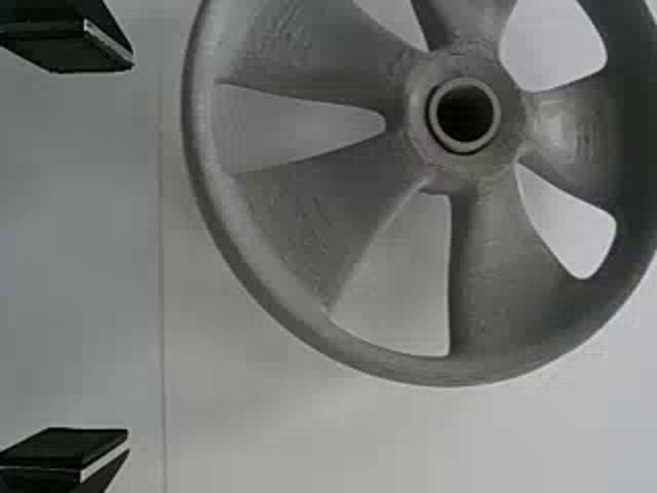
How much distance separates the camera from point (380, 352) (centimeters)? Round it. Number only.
23
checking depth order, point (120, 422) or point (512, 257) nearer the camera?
point (512, 257)
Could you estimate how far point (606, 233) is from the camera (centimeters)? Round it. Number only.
34
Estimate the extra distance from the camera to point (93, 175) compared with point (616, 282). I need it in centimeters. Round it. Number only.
9
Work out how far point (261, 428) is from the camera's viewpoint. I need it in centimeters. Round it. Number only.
34
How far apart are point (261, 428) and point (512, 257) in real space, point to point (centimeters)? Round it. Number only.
22
